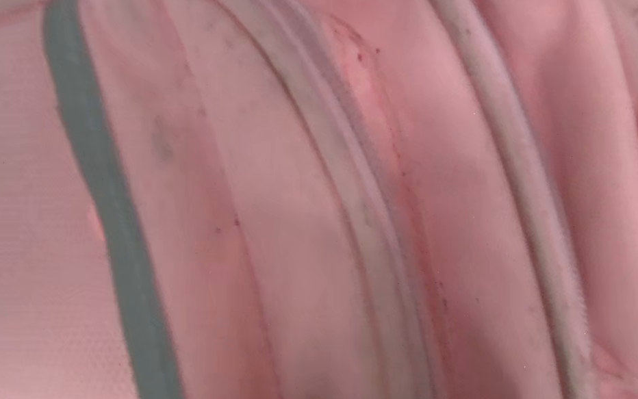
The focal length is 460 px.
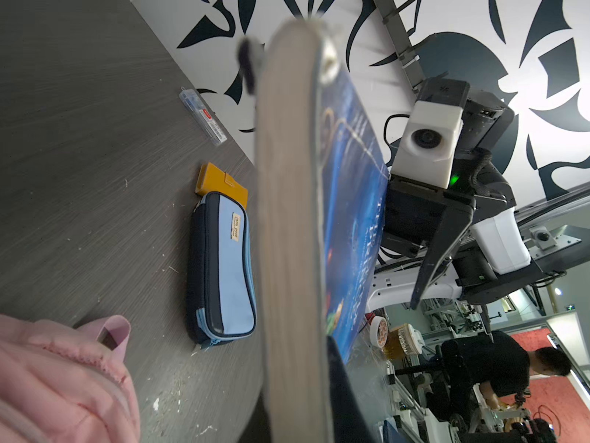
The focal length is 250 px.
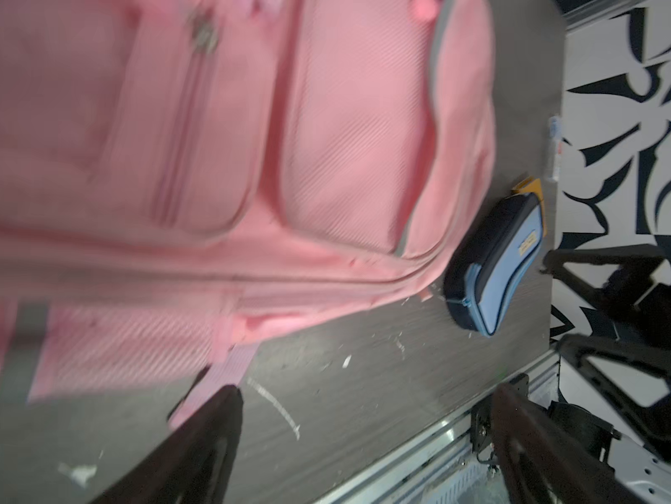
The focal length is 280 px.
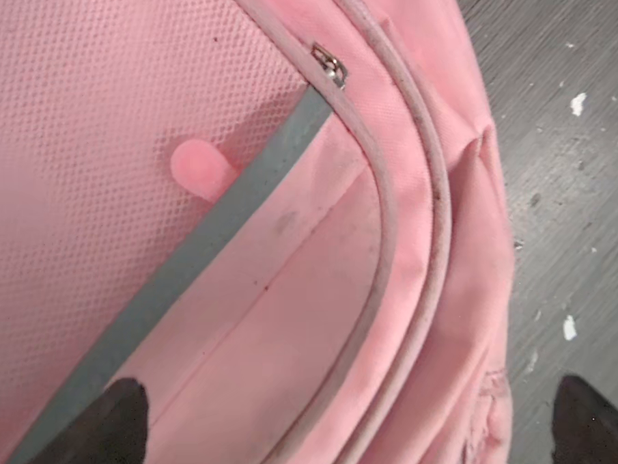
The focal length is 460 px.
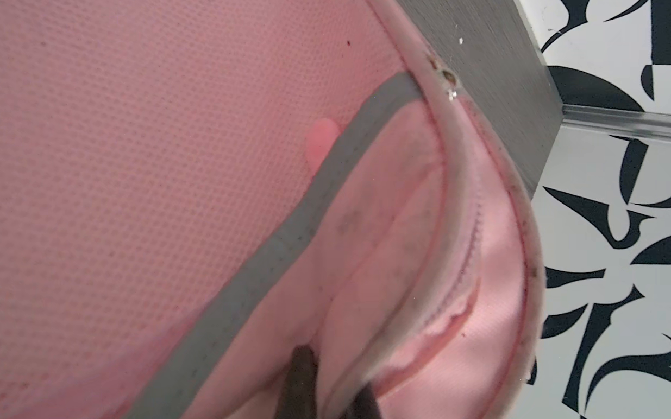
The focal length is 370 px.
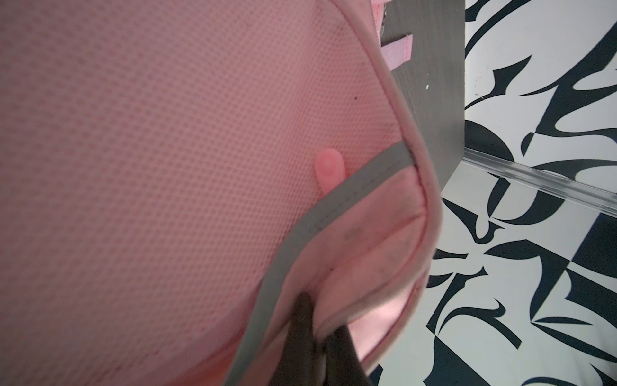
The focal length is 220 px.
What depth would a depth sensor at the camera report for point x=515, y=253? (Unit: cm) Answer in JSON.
{"value_cm": 55.2}
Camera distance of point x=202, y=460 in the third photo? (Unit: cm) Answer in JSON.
{"value_cm": 8.3}
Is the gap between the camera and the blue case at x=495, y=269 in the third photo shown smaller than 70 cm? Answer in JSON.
{"value": true}
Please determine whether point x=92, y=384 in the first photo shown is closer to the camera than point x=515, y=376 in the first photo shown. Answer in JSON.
{"value": false}
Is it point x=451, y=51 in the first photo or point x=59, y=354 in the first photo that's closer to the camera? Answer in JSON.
{"value": "point x=451, y=51 in the first photo"}
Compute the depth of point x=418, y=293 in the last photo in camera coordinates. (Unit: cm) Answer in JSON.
{"value_cm": 9.0}
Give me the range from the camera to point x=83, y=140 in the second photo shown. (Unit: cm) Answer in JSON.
{"value_cm": 34.0}
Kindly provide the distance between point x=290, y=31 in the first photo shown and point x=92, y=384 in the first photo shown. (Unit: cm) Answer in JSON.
{"value_cm": 9.9}
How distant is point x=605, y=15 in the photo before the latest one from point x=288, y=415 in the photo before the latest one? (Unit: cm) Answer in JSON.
{"value_cm": 63.0}
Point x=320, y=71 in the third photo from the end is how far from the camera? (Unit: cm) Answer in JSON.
{"value_cm": 12.8}
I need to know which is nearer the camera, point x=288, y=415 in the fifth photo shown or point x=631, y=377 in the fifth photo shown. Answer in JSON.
{"value": "point x=288, y=415 in the fifth photo shown"}
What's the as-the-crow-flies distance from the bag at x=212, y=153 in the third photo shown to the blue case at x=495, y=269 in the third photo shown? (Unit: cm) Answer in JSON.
{"value_cm": 35.8}
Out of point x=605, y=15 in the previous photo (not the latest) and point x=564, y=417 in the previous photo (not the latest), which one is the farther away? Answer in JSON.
{"value": "point x=564, y=417 in the previous photo (not the latest)"}
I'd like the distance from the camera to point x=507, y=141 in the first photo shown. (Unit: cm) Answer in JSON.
{"value_cm": 8.4}
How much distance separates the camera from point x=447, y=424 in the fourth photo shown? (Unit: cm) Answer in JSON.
{"value_cm": 15.5}
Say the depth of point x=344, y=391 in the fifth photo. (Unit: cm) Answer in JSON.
{"value_cm": 8.0}
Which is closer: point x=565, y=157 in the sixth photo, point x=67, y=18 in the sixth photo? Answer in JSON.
{"value": "point x=67, y=18 in the sixth photo"}
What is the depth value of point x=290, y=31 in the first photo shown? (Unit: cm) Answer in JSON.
{"value_cm": 8.2}
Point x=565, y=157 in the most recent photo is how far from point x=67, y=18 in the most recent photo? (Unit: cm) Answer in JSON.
{"value_cm": 76.1}
